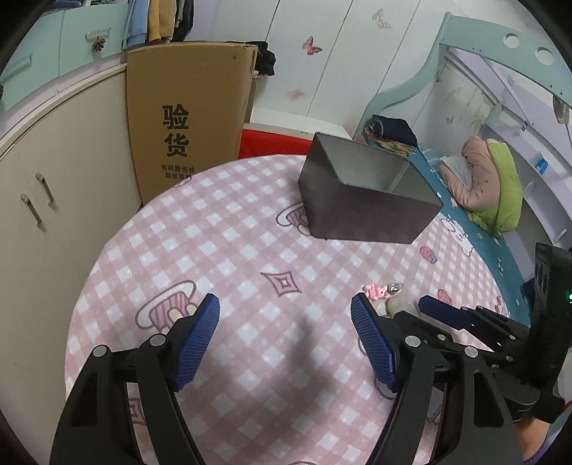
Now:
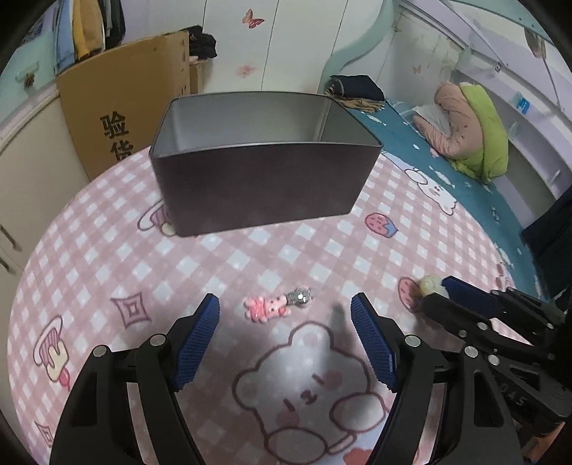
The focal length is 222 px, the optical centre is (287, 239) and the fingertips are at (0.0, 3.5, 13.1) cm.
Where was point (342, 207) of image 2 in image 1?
[408, 239]
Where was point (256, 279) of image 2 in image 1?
[367, 274]
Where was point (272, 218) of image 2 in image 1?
[370, 238]
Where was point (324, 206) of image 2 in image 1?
[397, 236]
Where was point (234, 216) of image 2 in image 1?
[349, 232]
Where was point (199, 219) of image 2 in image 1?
[328, 228]
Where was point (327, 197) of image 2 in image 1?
[399, 231]
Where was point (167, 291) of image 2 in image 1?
[312, 273]
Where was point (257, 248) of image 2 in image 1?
[365, 255]
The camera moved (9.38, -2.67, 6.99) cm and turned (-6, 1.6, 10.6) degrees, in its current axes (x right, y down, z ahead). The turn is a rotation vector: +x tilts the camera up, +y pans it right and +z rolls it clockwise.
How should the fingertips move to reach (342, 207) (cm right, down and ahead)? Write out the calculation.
In image 1: (408, 239)
Lens distortion: too large to triangulate
Estimated depth ≈ 17.1 cm
Right of the camera ≈ 4.4 cm
Down from the camera ≈ -2.6 cm
From the fingertips = (right, down, depth) − fingertips = (4.4, -2.6, 17.1) − (0.0, 3.5, 13.1) = (4.4, -6.1, 4.0) cm
Between the fingers? no
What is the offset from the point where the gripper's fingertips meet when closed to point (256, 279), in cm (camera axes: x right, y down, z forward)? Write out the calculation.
In image 1: (367, 274)
Lens distortion: too large to triangulate
Estimated depth ≈ 13.6 cm
Right of the camera = (x − centre x) × depth ÷ focal length = (256 − 287) × 13.6 ÷ 222 = -1.9 cm
Down from the camera = (y − centre y) × depth ÷ focal length = (279 − 239) × 13.6 ÷ 222 = 2.5 cm
From the fingertips = (right, down, depth) − fingertips = (-1.9, 2.5, 13.6) − (0.0, 3.5, 13.1) = (-1.9, -1.0, 0.5) cm
Between the fingers? maybe
